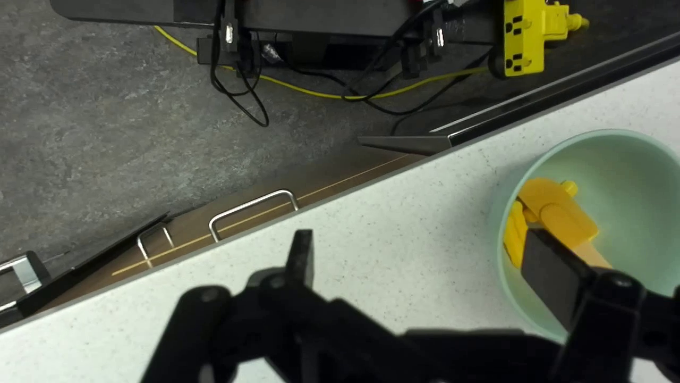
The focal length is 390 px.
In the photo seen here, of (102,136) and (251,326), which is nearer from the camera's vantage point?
(251,326)

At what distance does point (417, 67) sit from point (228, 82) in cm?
83.2

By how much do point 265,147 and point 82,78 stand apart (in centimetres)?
56.8

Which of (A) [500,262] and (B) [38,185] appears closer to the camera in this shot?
(A) [500,262]

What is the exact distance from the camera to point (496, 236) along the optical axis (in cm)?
30.3

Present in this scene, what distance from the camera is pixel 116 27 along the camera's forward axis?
1148 millimetres

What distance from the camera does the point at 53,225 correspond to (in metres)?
1.227

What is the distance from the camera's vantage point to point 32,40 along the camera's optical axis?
1.135 meters

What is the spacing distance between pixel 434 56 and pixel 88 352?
1.533 ft

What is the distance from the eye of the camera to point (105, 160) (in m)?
1.209

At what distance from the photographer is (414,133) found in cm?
127.2

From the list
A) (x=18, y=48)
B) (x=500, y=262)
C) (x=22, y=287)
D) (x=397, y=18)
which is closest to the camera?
(x=500, y=262)

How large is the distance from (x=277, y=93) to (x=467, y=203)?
0.964m

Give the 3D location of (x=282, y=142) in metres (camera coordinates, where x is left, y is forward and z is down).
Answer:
(0.187, 1.257, -0.160)

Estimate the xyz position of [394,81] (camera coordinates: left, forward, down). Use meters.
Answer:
(-0.173, 1.242, -0.355)

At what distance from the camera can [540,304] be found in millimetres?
341

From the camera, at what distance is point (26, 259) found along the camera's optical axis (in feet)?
2.090
